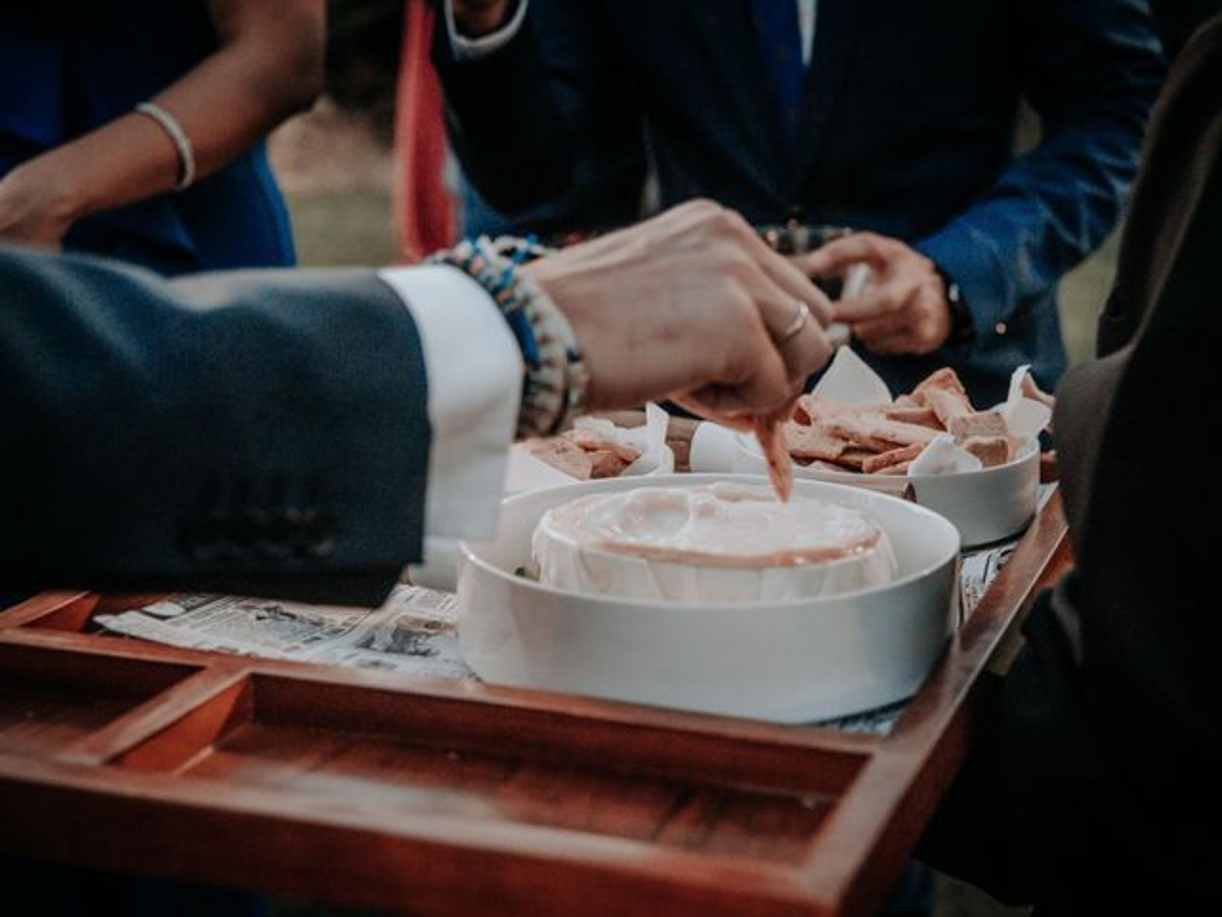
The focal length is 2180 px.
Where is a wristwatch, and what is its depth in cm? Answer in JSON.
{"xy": [957, 308], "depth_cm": 129.0}
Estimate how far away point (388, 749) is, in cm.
76.8
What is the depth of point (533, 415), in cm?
76.0
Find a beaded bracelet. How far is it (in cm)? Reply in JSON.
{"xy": [529, 331], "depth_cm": 75.5}
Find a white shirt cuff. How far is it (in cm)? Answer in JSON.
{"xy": [463, 396], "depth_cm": 73.5}
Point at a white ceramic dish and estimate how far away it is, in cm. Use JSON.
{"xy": [715, 635], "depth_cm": 76.2}
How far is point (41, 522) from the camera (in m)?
0.711
